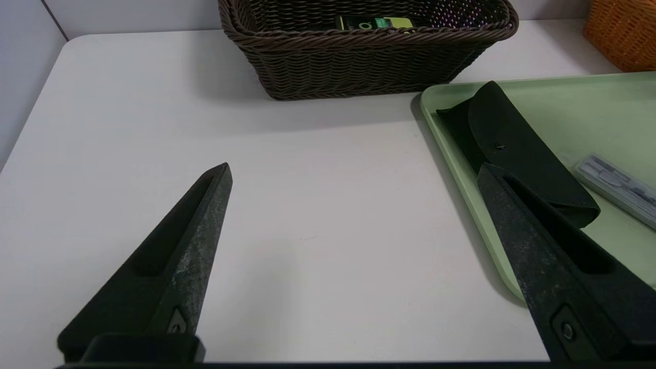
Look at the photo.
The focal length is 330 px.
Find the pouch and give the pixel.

column 512, row 148

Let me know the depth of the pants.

I can't see the pants here.

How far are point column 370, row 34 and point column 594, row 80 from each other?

I get 33.5cm.

